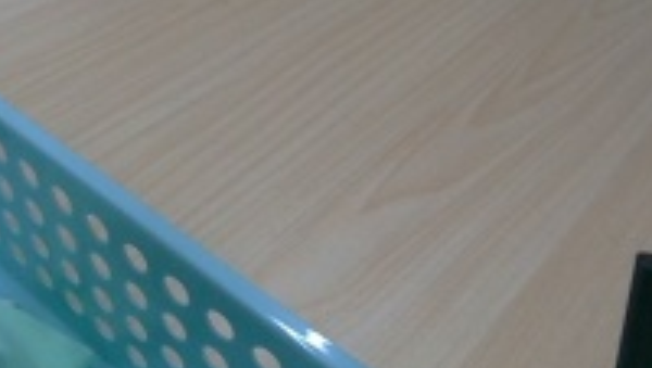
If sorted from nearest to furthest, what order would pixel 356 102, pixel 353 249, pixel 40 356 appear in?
pixel 40 356, pixel 353 249, pixel 356 102

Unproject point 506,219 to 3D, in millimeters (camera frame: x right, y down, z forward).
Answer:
(76, 16, 313)

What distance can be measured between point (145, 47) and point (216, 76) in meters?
0.044

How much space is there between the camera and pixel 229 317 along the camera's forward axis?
0.546 ft

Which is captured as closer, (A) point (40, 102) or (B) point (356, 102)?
(A) point (40, 102)

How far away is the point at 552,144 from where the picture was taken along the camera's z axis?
1.167ft

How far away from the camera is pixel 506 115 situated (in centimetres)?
36.8

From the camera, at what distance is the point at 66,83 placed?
339mm

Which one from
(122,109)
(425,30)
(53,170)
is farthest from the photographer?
(425,30)

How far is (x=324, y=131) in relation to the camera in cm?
33.9

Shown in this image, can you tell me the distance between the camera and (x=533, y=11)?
446mm

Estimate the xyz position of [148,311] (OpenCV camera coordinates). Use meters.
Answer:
(-0.050, 0.035, 0.191)

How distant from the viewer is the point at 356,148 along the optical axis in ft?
1.092

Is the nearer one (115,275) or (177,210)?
(115,275)

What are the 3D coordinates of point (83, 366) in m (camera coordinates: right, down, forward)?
(-0.078, 0.059, 0.217)

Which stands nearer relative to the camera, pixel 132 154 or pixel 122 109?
pixel 132 154

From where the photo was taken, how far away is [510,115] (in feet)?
1.208

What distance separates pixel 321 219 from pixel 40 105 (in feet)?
0.473

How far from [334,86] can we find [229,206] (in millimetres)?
101

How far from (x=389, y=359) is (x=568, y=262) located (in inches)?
3.73

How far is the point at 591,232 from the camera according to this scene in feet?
1.035

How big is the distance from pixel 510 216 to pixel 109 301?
0.182m

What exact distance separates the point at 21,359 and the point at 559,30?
352mm
